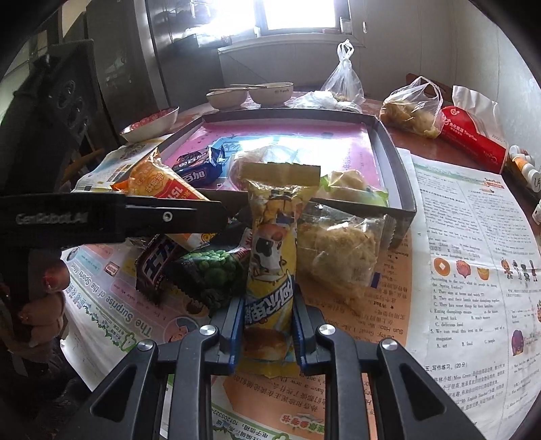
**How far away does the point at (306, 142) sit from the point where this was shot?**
~9.9 in

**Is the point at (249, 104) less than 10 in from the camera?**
No

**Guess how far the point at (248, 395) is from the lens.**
~3.5 in

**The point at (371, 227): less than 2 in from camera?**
No

